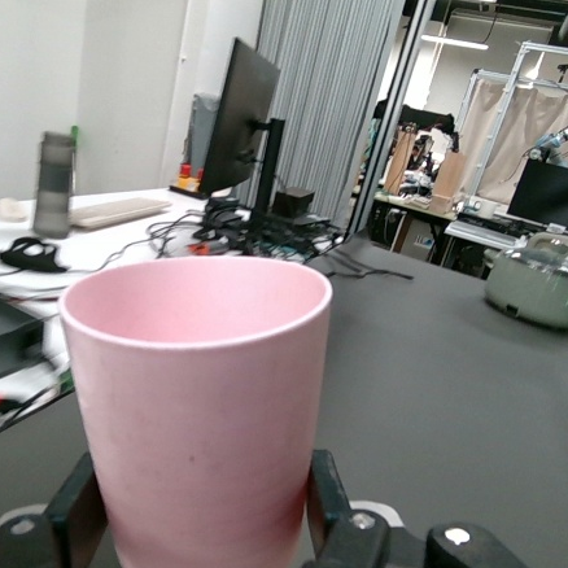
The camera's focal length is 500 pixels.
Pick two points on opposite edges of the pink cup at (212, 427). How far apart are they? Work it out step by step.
True size ~ 5.7 cm
Edges: (90, 449), (317, 410)
Size in pixels = sqrt((317 - 90)**2 + (449 - 410)**2) = 230 px
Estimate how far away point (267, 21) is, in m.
2.700
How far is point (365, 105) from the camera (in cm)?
260.5
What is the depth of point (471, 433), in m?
0.663
